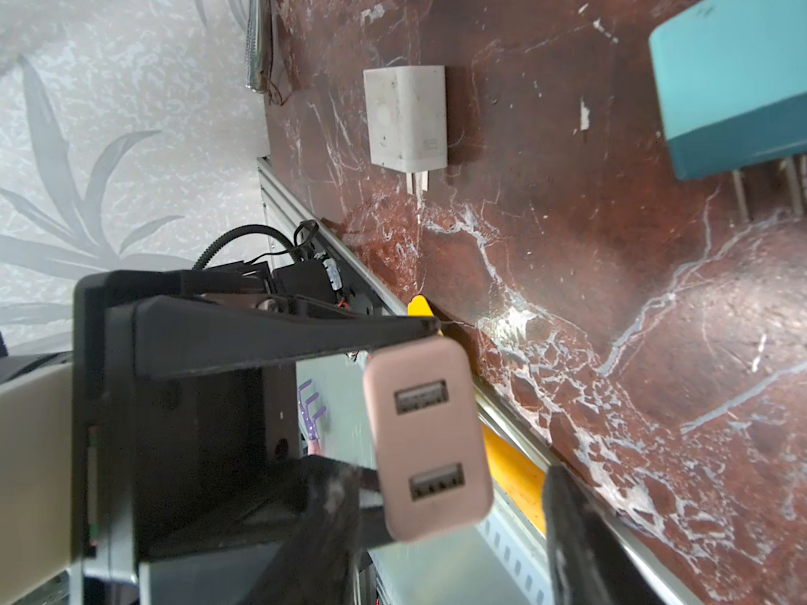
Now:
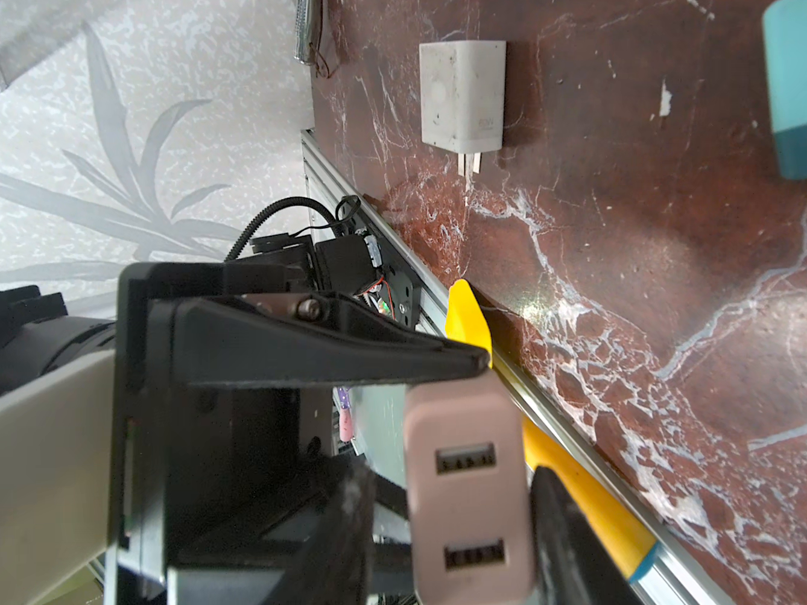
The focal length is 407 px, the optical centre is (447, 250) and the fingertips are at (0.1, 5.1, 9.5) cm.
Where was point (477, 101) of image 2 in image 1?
[420, 122]
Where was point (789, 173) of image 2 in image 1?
[681, 175]
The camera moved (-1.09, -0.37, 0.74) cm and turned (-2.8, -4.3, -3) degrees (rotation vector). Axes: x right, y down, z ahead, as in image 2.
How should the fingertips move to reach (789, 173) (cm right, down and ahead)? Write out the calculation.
Match in image 1: (681, 175)
Lens distortion: small
Without the rotation = (681, 175) rotated by (2.8, 4.3, 3) degrees = (731, 164)
Shift in x = 731 - 789 = -58 px
Pixels from centre = 731 - 447 = 284 px
Depth = (focal length × move right - pixels from centre × move ahead) / shift = (407 × (-1.09) - 284 × 0.74) / (-58) = (-443.63 - 210.16) / (-58) = -653.79 / (-58) = 11.3 cm
Right of the camera = (x - centre x) × depth / focal length = (789 - 447) × 11.3 / 407 = 9.5 cm
Down from the camera = (y - centre y) × depth / focal length = (173 - 250) × 11.3 / 407 = -2.1 cm
Offset = (right, down, depth) - fingertips = (9.5, -2.1, 11.3) - (0.1, 5.1, 9.5) = (9.4, -7.2, 1.8) cm
Would closing now pinch that exact spot? no
